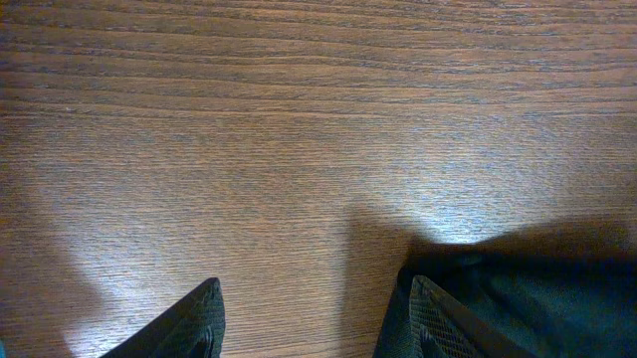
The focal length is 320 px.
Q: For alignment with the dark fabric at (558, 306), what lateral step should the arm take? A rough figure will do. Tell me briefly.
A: Close to 15 cm right.
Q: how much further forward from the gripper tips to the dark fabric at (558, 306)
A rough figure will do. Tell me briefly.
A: Around 7 cm forward.
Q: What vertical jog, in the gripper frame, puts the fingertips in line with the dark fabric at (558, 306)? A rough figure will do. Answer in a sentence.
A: Go 8 cm down.
